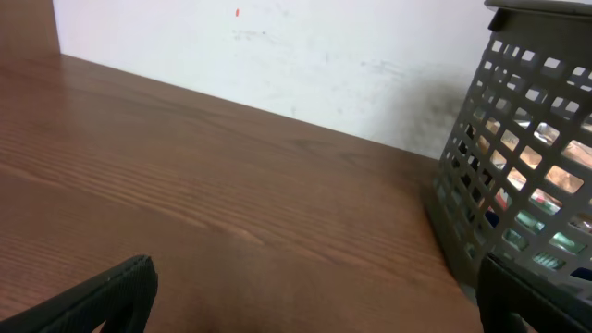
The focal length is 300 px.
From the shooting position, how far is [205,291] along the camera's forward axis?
25.9cm

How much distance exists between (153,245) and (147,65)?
18.16 inches

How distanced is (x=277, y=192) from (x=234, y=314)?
178 millimetres

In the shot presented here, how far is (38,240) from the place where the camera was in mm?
260

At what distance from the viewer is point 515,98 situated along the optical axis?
0.29 m

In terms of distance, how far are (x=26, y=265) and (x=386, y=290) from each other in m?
0.32

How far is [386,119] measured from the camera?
1.977 feet

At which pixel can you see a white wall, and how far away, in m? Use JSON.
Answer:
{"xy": [278, 55], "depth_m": 0.567}

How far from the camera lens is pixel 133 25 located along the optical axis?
0.57 metres

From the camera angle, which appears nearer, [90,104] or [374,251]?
[374,251]

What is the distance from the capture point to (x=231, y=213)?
0.35 meters

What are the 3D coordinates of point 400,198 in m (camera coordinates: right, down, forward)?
(0.158, 0.049, 0.465)

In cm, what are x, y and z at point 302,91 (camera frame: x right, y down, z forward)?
(0.7, -15.0, 59.5)

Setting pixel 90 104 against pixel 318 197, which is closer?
pixel 318 197

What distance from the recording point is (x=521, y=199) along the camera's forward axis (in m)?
0.26

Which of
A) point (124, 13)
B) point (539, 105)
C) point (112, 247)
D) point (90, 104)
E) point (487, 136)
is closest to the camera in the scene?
point (539, 105)

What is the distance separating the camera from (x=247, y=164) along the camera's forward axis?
441 mm

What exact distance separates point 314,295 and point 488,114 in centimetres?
26.8
